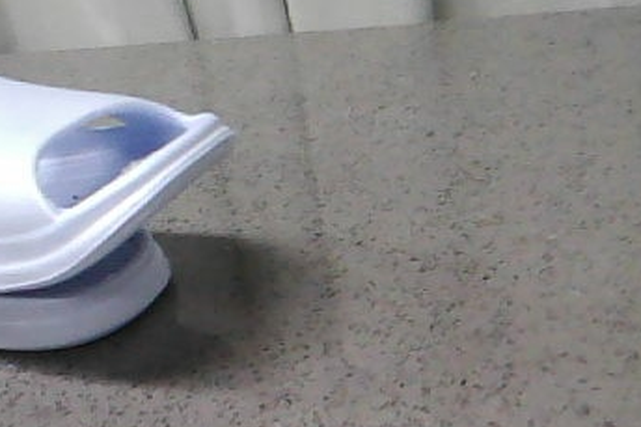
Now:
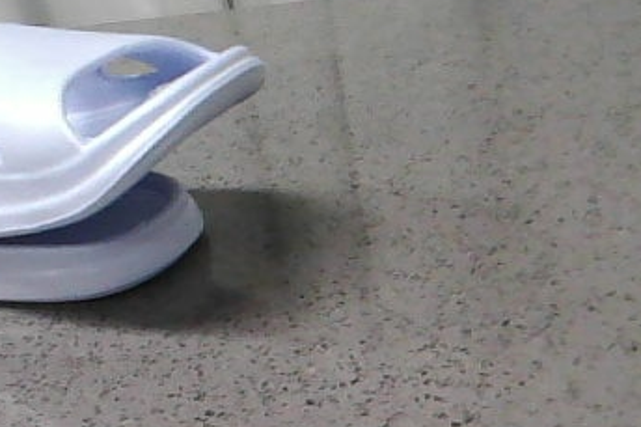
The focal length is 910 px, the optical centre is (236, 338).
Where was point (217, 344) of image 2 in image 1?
[183, 396]
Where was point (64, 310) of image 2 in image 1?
[31, 357]
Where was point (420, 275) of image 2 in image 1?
[381, 328]
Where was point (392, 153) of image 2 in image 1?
[354, 200]
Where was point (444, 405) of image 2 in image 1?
out of view
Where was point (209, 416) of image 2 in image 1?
out of view
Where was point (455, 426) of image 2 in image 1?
out of view
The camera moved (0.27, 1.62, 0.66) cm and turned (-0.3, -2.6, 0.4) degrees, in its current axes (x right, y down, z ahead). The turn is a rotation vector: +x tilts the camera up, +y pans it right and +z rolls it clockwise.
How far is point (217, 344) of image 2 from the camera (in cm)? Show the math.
Same point in image 1: (183, 396)
Lens distortion: small
Corrected for the turn = (183, 396) rotated by (0.3, 2.6, -0.4) degrees = (225, 391)
Parallax in y = 391 - 344 = 47 px
Pixels from centre = 391 - 338 = 53 px
Depth = (focal length * move down - pixels from centre * move ahead) / parallax = (910 * 1.62 - 53 * 0.66) / 47 = (1474.2 - 34.98) / 47 = 1439.22 / 47 = 30.6 cm
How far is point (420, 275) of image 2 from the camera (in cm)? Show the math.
Same point in image 1: (381, 328)
Lens distortion: small
Corrected for the turn = (381, 328) rotated by (0.3, 2.6, -0.4) degrees = (424, 322)
Parallax in y = 322 - 275 = 47 px
Pixels from centre = 322 - 338 = -16 px
Depth = (focal length * move down - pixels from centre * move ahead) / parallax = (910 * 1.62 - (-16) * 0.66) / 47 = (1474.2 - (-10.56)) / 47 = 1484.76 / 47 = 31.6 cm
